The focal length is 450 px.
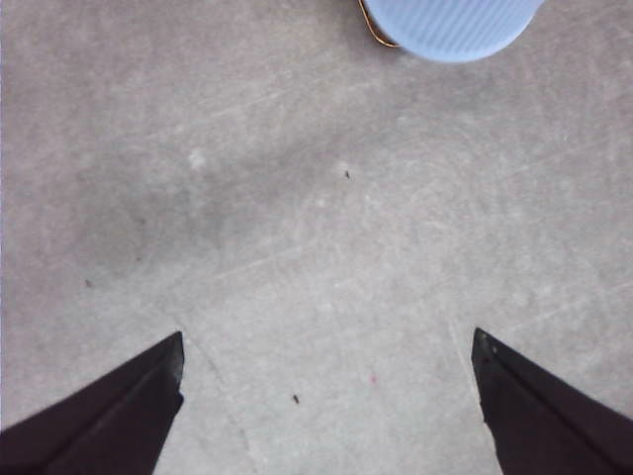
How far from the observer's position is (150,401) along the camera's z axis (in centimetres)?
10.3

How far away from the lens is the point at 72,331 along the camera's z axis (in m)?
0.235

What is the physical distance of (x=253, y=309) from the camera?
241mm

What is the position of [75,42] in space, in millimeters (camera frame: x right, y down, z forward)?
(-132, -101, 234)

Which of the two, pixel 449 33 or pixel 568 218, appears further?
pixel 568 218

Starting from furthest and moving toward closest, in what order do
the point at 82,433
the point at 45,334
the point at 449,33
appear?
the point at 45,334, the point at 449,33, the point at 82,433

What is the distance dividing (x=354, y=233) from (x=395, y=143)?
5.3 cm

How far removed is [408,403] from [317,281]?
84 millimetres

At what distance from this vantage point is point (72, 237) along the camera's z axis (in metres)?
0.235

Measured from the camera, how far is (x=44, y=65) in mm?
233

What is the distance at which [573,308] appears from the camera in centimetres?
25.2

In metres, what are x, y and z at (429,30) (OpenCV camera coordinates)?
(0.040, -0.082, 0.180)

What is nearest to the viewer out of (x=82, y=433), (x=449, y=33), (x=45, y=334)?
(x=82, y=433)

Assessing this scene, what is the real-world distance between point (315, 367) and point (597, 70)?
22.7 cm

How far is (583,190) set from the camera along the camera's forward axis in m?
0.252

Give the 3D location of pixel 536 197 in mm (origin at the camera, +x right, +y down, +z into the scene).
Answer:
(115, -22, 250)

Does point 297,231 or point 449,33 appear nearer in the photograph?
point 449,33

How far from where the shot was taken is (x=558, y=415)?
8.5cm

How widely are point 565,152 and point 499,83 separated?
0.053m

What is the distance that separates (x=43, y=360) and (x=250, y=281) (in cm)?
11.4

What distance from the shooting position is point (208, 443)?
24.0cm

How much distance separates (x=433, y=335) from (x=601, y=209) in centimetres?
11.8

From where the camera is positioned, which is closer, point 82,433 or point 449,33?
point 82,433
